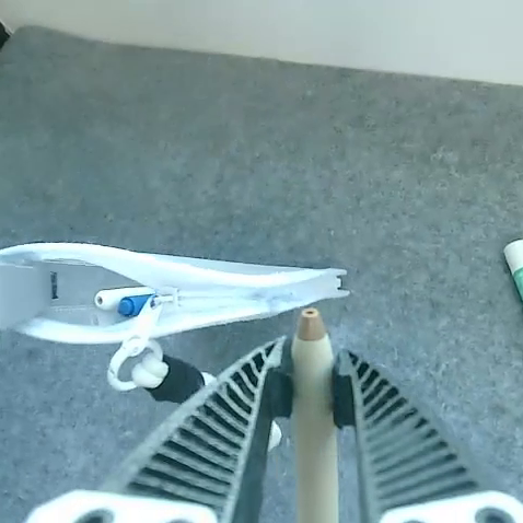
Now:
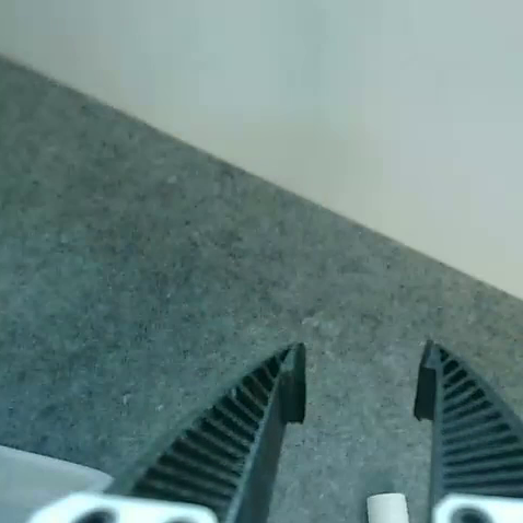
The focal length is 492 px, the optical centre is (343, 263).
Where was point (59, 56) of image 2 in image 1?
[203, 31]
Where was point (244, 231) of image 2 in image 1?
[370, 111]
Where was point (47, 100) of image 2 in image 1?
[206, 67]
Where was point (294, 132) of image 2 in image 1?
[386, 22]
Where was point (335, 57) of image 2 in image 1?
out of view
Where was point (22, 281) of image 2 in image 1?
[244, 185]
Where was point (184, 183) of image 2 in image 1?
[317, 92]
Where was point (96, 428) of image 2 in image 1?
[321, 252]
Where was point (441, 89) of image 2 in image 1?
out of view
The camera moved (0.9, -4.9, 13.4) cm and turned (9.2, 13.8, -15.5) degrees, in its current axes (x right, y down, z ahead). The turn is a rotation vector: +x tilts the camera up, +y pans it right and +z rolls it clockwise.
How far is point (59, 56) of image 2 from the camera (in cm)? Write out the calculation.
In image 1: (203, 31)
Lens distortion: small
With the camera's turn undone = (203, 31) rotated by (-9.2, -13.8, 15.5) degrees = (140, 61)
Shift in x = 140 - 59 = 81 px
Pixels from centre = 140 - 343 = -203 px
Depth = (focal length * move right - pixels from centre * move ahead) / shift = (492 * 0.9 - (-203) * 13.4) / 81 = (442.8 - (-2720.2)) / 81 = 3163 / 81 = 39.0 cm
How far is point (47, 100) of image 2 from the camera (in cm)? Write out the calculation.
In image 1: (206, 67)
Lens distortion: small
With the camera's turn undone = (206, 67) rotated by (-9.2, -13.8, 15.5) degrees = (131, 95)
Shift in x = 131 - 47 = 84 px
Pixels from centre = 131 - 343 = -212 px
Depth = (focal length * move right - pixels from centre * move ahead) / shift = (492 * 0.9 - (-212) * 13.4) / 84 = (442.8 - (-2840.8)) / 84 = 3283.6 / 84 = 39.1 cm
